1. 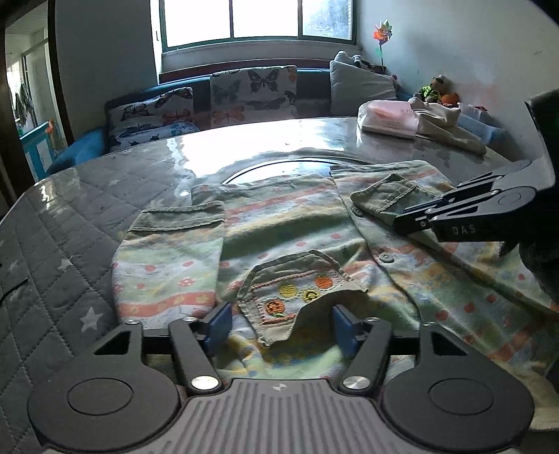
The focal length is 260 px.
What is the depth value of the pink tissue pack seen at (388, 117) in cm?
45.3 cm.
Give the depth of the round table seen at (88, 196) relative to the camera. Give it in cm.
31.6 cm.
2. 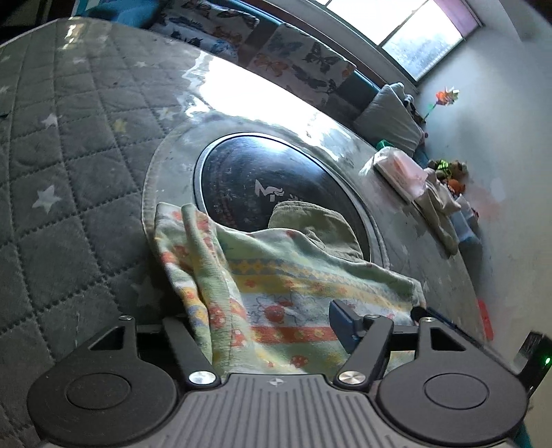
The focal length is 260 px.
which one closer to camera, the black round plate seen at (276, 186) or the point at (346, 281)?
The point at (346, 281).
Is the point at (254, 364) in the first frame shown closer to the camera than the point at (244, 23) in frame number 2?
Yes.
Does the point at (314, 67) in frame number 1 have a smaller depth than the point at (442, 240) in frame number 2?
No.
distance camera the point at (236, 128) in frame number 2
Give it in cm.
29.7 cm.
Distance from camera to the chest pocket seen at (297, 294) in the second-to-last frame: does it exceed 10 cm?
Yes.
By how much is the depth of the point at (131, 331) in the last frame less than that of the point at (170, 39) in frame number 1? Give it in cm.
166.1 cm.
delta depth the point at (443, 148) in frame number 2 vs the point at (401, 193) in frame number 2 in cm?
137.4 cm.
